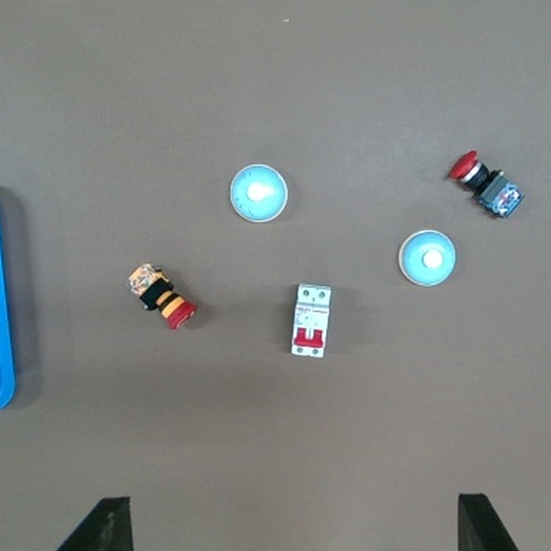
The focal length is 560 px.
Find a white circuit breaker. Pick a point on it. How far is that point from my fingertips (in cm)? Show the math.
Where the fingertips would meet: at (294, 505), depth ≈ 16.4 cm
White circuit breaker: at (314, 298), depth ≈ 60.5 cm
Forward = object depth − fingertip depth = 60.5 − 16.4 = 44.1 cm
Right of the fingertips ≈ -0.7 cm
Down from the fingertips ≈ -6.6 cm
Total distance = √(forward² + right² + down²) = √(44.1² + (-0.7)² + (-6.6)²) = 44.6 cm
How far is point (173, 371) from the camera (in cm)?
66.3
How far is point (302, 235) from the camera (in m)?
0.639
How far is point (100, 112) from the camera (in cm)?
61.5
